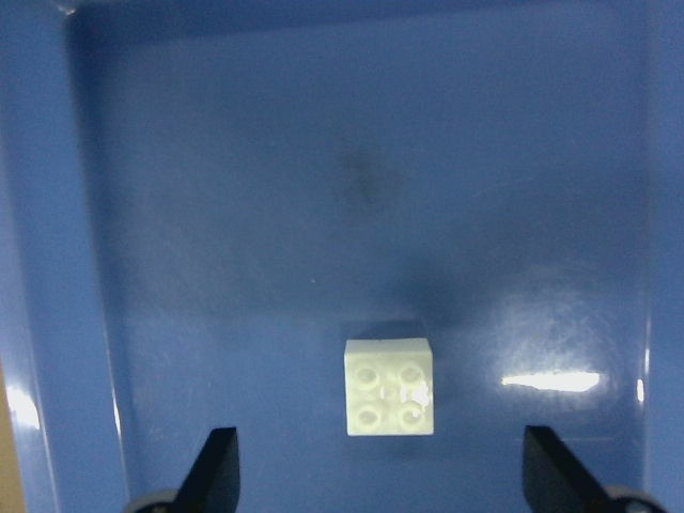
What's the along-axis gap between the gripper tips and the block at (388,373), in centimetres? About 2.5 centimetres.
